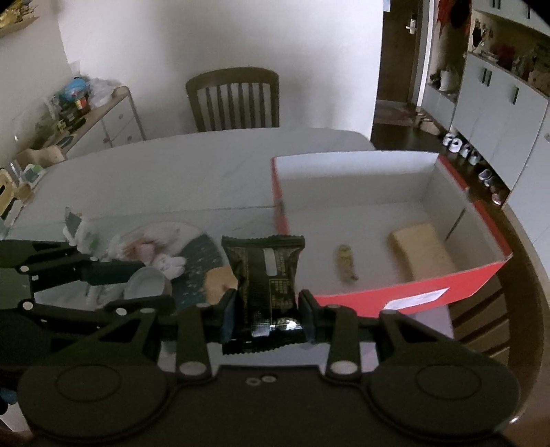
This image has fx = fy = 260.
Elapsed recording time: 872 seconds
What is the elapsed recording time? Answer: The elapsed recording time is 872 seconds.
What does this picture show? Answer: A black robotic gripper holds a dark shiny packet over a table with an open red-and-white box and some other items, in a room with a chair and white cabinets.
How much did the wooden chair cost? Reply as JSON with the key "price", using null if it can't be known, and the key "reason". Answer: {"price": null, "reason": "The photo does not show what the chair cost."}
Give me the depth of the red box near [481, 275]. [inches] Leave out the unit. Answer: 8.7
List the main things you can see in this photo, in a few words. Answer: Table, chair, open box, black packet, gripper, cabinets, shoes
